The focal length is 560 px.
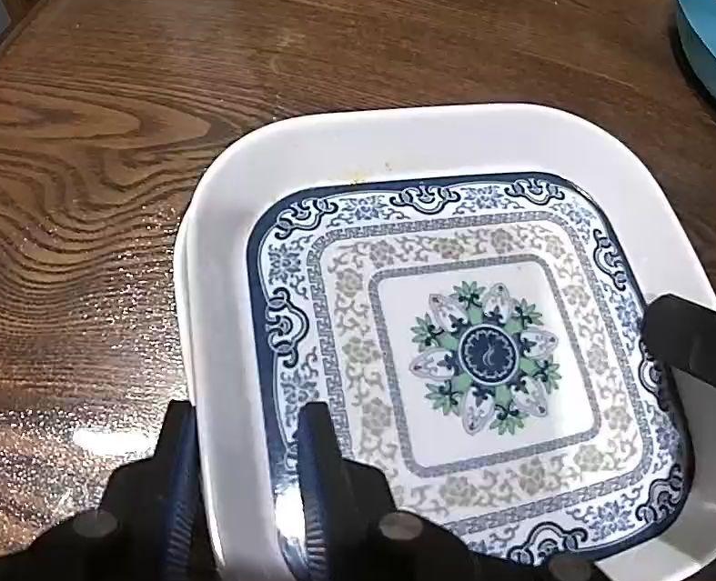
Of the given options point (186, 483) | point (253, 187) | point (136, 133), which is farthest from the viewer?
point (136, 133)

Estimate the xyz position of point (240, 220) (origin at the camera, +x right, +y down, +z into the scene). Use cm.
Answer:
(-3.3, -2.0, 15.4)

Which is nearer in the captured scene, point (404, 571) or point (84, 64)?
point (404, 571)

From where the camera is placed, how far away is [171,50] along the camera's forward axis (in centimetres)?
20.4

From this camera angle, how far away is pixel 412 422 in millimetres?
141

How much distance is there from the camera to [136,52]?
0.201 m

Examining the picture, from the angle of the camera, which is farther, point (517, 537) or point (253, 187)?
point (253, 187)

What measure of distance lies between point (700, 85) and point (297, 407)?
0.290m

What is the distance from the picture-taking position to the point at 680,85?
25.8 centimetres

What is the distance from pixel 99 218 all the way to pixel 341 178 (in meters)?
0.079

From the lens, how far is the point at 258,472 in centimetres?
12.6

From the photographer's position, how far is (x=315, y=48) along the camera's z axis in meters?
0.216

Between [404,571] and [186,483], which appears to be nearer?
[404,571]

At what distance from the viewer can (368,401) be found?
0.141 m

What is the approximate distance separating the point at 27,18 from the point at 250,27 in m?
0.108

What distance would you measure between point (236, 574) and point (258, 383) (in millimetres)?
49

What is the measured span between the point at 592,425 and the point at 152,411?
12.3cm

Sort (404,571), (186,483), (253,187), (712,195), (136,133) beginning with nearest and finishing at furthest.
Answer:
(404,571) → (186,483) → (253,187) → (136,133) → (712,195)

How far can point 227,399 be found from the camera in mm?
126

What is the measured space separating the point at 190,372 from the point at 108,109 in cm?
12.1

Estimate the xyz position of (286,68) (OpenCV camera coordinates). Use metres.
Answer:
(-0.026, -0.088, 0.207)

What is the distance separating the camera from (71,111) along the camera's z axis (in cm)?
18.3

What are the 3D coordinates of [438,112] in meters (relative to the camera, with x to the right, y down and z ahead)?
(0.026, -0.055, 0.167)
